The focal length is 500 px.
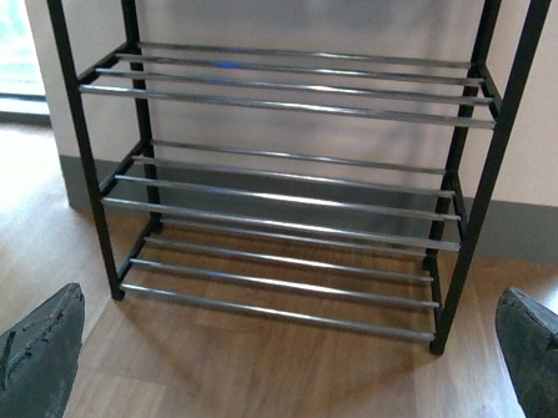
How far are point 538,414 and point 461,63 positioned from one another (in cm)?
66.4

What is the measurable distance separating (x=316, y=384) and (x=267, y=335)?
0.358ft

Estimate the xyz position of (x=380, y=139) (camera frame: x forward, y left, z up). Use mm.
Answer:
(812, -163, 114)

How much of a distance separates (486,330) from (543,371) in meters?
0.760

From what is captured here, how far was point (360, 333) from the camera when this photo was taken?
770mm

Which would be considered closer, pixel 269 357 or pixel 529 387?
pixel 529 387

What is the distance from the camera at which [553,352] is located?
85 millimetres

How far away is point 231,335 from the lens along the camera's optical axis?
761 mm

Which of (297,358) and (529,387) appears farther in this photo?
(297,358)

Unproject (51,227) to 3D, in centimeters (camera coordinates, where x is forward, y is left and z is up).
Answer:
(96.8, 45.4, -3.8)

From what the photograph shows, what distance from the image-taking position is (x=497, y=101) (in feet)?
1.876

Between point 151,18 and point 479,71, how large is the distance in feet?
1.568

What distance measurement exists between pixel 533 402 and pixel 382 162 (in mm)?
763

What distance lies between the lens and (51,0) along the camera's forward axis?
522 mm

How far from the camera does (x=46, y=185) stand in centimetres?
109.2

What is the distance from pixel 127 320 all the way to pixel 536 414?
0.757 metres

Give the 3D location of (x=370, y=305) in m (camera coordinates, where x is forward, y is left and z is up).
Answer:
(0.814, -0.145, -0.154)

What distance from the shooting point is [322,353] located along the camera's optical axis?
73.9 centimetres

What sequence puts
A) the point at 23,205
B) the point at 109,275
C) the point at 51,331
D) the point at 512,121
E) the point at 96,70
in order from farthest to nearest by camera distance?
1. the point at 23,205
2. the point at 109,275
3. the point at 96,70
4. the point at 512,121
5. the point at 51,331

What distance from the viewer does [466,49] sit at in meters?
0.692

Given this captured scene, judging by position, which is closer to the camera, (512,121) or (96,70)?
(512,121)

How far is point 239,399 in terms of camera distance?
26.52 inches

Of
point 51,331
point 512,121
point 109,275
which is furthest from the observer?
point 109,275
